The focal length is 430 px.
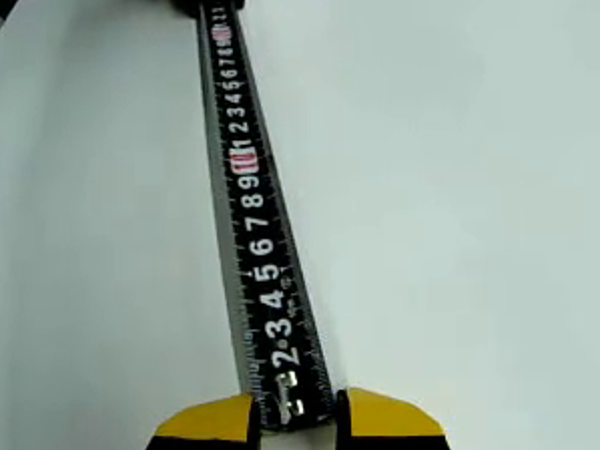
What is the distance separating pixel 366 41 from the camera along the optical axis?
0.690 ft

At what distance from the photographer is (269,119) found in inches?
7.26

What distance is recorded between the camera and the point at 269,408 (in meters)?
0.114

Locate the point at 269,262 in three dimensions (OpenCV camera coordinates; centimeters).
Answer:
(-1.0, 1.3, 14.2)

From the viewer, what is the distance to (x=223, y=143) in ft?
0.554

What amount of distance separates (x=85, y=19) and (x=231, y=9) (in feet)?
0.355

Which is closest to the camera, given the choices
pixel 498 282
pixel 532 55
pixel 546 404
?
pixel 546 404

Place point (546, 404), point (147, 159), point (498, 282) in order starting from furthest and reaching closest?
point (147, 159)
point (498, 282)
point (546, 404)

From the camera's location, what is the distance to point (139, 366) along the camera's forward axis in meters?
0.134

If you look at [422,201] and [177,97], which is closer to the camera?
[422,201]

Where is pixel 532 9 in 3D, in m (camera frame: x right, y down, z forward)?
(0.160, -0.143, 0.230)

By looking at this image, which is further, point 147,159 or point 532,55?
point 532,55

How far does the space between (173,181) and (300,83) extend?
77 mm

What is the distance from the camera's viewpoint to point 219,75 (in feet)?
0.628

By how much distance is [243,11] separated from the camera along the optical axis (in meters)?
0.228

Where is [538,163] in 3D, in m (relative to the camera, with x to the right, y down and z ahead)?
(0.108, -0.025, 0.169)

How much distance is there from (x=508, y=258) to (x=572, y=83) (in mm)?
126

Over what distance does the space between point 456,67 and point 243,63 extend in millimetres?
110

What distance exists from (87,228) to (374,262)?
11.5 cm

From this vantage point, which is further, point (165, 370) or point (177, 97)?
point (177, 97)

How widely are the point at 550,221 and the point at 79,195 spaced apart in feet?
0.660

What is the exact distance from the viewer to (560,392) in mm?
122

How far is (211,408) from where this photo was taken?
0.094m
